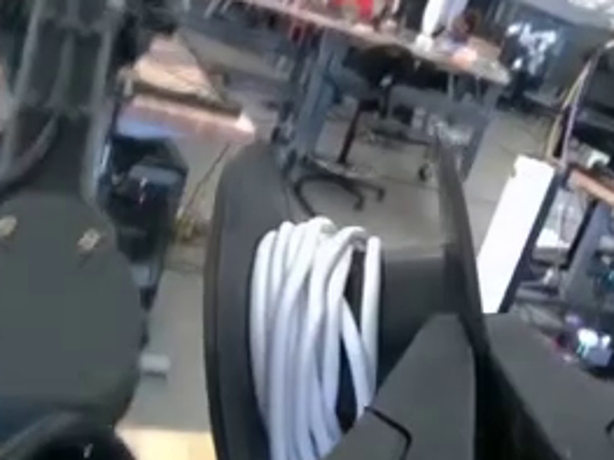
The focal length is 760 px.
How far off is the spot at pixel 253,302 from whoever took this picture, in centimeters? 12
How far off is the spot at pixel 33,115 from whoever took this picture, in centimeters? 39
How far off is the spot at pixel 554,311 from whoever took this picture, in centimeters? 337
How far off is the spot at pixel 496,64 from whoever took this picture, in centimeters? 489
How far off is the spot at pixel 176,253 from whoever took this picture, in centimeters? 320
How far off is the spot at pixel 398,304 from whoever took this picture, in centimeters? 12
